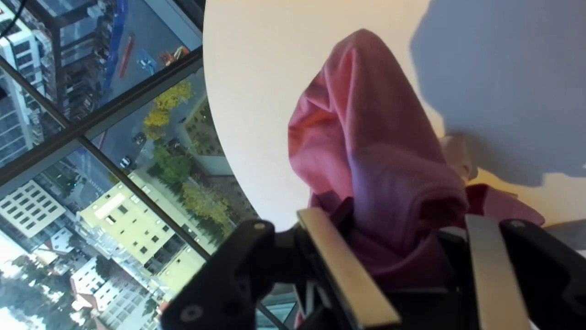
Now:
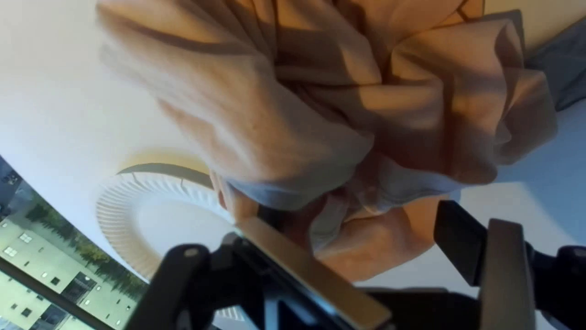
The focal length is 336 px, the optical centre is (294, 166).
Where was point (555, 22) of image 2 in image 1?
[548, 216]
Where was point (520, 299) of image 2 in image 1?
on the gripper
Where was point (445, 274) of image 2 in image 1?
hidden
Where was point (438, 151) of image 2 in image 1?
hidden
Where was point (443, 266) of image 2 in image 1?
hidden
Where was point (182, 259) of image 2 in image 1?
on the gripper
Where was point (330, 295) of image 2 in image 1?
on the gripper
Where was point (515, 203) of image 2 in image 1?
hidden
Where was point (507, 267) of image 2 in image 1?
on the gripper
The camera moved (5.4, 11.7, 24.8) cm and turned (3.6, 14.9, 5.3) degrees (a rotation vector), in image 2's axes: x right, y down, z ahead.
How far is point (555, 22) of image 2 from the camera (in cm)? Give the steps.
In image 1: (548, 216)
Lens distortion: small
Corrected for the turn = (548, 216) rotated by (-3.6, -14.9, -5.3) degrees = (436, 212)
Parallax in y = 212 - 22 = 190 px
Pixels from centre = 212 - 166 = 46 px
Depth = (focal length × move down - pixels from centre × move ahead) / parallax = (336 × 11.7 - 46 × 24.8) / 190 = (3931.2 - 1140.8) / 190 = 2790.4 / 190 = 14.7 cm
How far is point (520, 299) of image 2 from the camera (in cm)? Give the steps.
In image 1: it moves with the camera, so can't triangulate
Depth ≈ 8.1 cm
